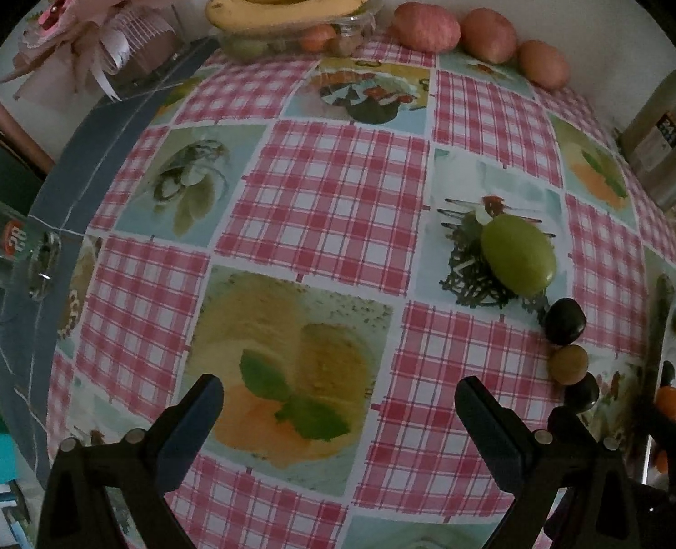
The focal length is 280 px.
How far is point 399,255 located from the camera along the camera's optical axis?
160mm

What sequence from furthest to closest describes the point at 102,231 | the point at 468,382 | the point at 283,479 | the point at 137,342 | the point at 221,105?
the point at 221,105 > the point at 102,231 > the point at 137,342 > the point at 283,479 > the point at 468,382

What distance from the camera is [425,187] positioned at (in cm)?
17.3

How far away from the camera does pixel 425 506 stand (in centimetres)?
11.2

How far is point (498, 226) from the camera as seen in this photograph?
13.3cm

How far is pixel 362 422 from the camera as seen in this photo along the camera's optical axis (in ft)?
0.434

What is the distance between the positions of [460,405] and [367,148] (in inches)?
6.69

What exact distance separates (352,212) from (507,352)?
127 millimetres

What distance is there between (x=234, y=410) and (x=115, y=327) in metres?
0.116

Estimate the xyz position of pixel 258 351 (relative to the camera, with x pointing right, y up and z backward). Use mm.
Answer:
(-44, -43, -147)

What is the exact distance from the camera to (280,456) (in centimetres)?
12.8

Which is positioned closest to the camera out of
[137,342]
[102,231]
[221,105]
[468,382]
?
[468,382]

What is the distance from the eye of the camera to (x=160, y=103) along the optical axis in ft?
0.781

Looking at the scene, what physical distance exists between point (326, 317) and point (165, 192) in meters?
0.166

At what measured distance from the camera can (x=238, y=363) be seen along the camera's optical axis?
5.73 inches

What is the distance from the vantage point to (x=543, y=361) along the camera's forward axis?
0.437 feet

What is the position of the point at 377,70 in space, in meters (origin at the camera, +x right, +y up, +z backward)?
(0.038, 0.200, -0.218)

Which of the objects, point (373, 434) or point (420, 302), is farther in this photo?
point (420, 302)

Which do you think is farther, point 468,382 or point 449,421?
point 449,421

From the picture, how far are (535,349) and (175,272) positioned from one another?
0.238m

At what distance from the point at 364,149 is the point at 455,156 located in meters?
0.067

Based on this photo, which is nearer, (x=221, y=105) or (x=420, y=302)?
(x=420, y=302)

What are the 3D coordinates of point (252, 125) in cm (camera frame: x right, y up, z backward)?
(-7.1, 12.5, -20.1)
